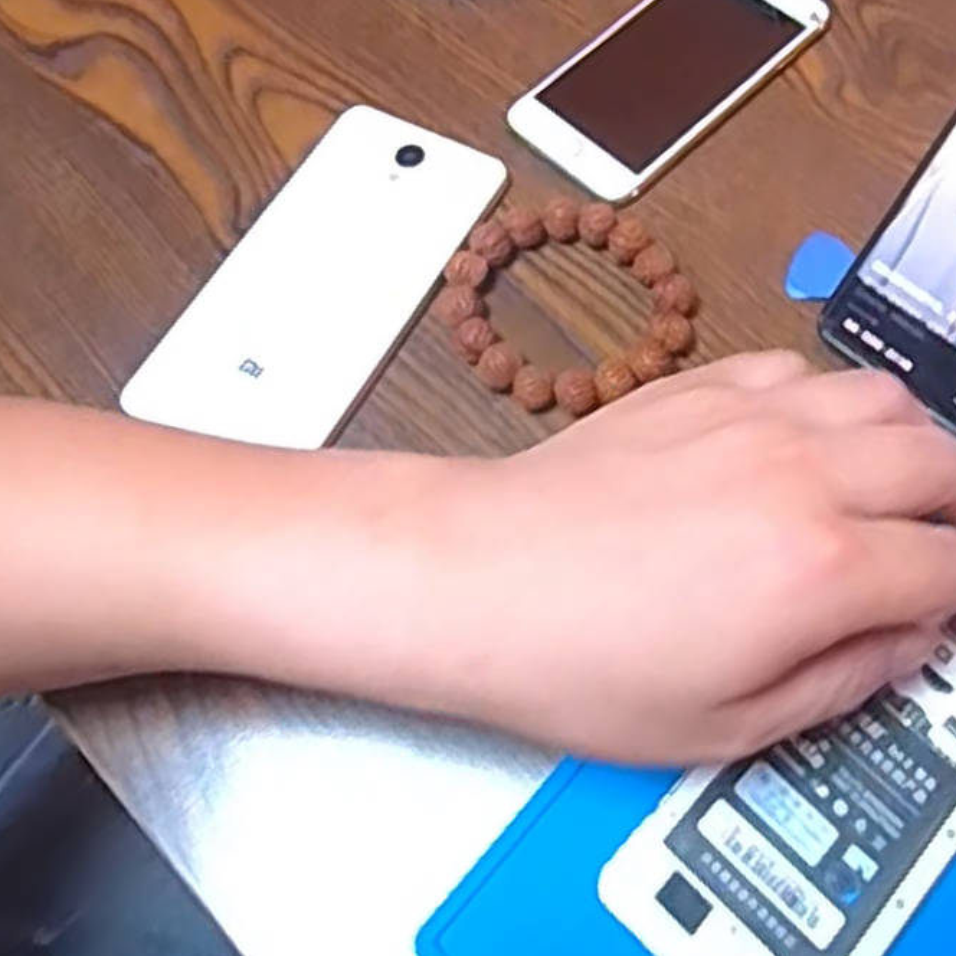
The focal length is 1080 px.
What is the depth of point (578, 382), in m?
0.387
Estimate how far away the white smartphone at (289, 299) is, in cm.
40.4
